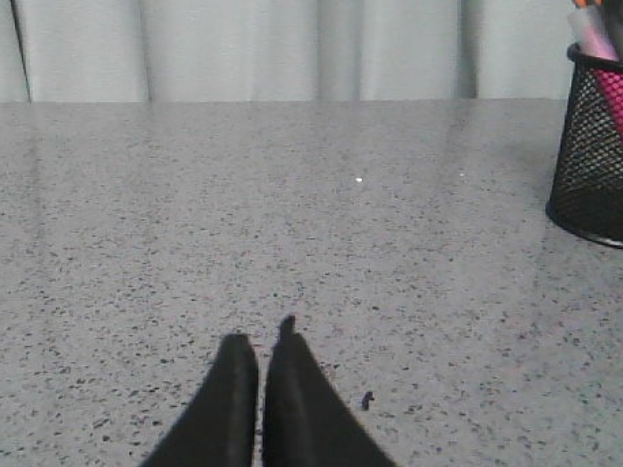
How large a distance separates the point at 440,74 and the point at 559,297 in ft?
1.20

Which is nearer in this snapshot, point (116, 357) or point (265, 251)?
point (116, 357)

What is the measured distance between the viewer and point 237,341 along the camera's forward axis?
108 mm

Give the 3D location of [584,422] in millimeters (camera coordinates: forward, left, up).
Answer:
(247, -94, -65)

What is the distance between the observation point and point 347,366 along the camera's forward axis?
0.27m

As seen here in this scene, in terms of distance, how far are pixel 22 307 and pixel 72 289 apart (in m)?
0.02

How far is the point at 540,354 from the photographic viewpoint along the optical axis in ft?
0.92

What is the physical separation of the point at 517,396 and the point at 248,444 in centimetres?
19.8

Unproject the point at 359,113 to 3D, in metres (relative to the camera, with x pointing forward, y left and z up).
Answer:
(0.591, -0.043, 0.106)

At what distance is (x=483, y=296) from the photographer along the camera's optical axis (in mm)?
319

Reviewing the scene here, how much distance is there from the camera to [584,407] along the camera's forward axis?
25.4 centimetres

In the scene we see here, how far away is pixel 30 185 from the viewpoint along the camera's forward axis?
0.42 m

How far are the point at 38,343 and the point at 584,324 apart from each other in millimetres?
230

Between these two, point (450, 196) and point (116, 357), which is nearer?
point (116, 357)

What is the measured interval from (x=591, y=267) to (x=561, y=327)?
0.210 ft

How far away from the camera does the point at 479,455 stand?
230mm

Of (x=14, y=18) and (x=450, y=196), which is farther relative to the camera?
(x=14, y=18)

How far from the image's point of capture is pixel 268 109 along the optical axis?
1.938ft

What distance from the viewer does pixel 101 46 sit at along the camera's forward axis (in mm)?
575

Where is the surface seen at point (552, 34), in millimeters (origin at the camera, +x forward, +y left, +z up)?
(629, -221, 183)

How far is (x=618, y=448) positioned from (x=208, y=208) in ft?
0.80

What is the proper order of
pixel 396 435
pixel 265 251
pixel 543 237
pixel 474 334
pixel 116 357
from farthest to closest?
pixel 543 237 → pixel 265 251 → pixel 474 334 → pixel 116 357 → pixel 396 435

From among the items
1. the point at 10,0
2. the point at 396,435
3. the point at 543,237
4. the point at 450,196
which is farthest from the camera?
the point at 10,0
